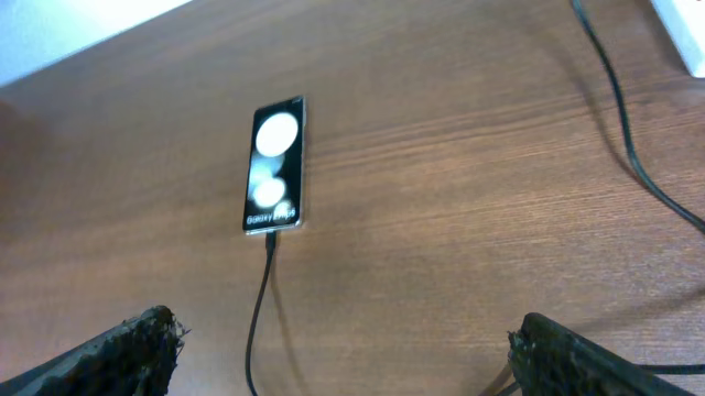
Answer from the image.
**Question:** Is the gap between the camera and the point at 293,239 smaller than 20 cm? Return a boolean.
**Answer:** False

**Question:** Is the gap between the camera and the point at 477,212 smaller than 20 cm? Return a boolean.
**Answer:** False

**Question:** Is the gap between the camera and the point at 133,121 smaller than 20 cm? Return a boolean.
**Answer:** False

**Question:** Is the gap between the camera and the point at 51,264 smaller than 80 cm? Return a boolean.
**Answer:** True

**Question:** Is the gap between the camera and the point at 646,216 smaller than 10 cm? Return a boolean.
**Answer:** False

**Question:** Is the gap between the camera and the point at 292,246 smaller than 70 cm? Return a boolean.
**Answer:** True

